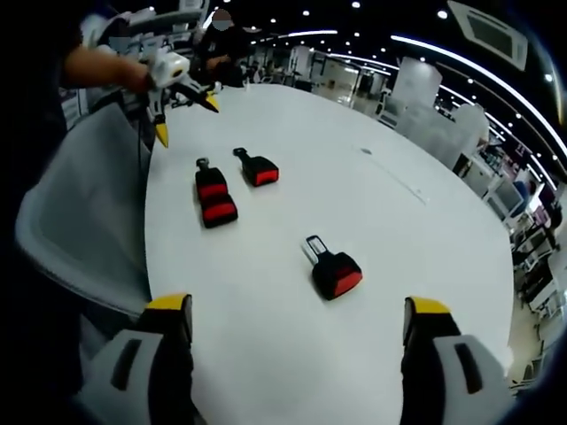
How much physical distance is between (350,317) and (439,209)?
42.3 cm

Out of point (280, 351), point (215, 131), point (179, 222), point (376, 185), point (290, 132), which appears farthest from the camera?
point (290, 132)

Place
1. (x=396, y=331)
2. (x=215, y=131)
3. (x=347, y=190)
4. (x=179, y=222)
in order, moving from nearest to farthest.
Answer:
1. (x=396, y=331)
2. (x=179, y=222)
3. (x=347, y=190)
4. (x=215, y=131)

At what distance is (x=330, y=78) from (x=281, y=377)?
5.74m

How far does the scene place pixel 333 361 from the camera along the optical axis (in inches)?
5.91

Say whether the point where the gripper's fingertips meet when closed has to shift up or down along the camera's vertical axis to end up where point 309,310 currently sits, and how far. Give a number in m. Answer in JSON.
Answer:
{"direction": "down", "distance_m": 0.043}

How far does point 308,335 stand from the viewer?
0.559ft

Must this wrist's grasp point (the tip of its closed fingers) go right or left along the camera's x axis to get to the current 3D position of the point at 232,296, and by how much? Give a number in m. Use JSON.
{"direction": "left", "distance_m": 0.067}

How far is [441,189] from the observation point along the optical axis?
1.628 ft

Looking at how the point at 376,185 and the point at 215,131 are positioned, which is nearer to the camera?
the point at 376,185

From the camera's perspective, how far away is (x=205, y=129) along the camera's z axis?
1.641 feet

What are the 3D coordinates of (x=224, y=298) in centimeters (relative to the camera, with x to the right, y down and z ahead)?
(-7.1, 9.0, 18.5)

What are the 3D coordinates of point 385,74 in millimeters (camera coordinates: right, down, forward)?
(2478, -3658, 3291)

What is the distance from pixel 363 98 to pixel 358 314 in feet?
17.57

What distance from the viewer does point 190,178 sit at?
1.050ft

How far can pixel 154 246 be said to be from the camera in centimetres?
20.9

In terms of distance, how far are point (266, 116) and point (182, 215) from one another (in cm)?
56.0

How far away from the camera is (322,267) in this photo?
0.20 metres

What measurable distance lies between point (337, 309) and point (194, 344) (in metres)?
0.16

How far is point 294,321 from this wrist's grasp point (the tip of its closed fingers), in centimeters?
7.4

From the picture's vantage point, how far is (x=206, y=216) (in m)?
0.24

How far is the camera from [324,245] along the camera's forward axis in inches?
9.97

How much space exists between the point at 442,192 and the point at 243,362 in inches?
27.45

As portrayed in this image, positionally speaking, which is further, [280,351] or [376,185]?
[376,185]

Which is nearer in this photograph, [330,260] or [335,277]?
[335,277]

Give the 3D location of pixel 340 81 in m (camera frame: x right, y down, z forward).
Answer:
(1.417, -3.731, 4.049)

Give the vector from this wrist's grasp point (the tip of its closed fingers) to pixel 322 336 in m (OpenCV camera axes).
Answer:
(0.031, 0.066, 0.045)
